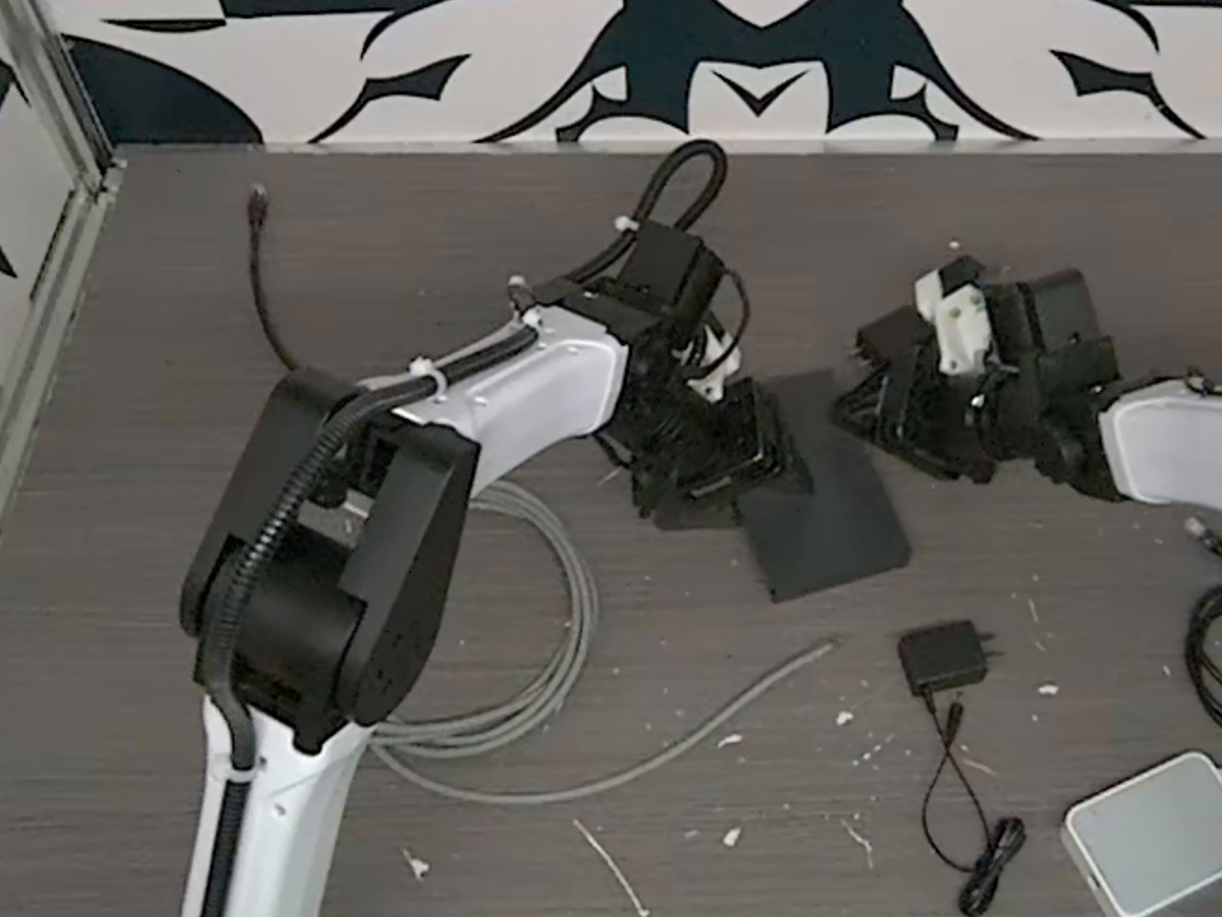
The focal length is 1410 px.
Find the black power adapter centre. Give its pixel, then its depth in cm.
(940, 659), 92.3 cm
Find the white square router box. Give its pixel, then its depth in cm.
(1170, 830), 85.8 cm
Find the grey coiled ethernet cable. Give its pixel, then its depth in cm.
(536, 757), 89.9 cm
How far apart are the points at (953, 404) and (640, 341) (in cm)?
25.6
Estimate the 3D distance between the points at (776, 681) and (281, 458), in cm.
44.4
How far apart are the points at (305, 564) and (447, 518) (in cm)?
6.0
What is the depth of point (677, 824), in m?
0.870
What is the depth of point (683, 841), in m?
0.864
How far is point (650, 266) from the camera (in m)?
0.856
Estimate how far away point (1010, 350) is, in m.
0.867
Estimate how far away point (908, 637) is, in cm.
93.0
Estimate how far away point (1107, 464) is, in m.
0.772
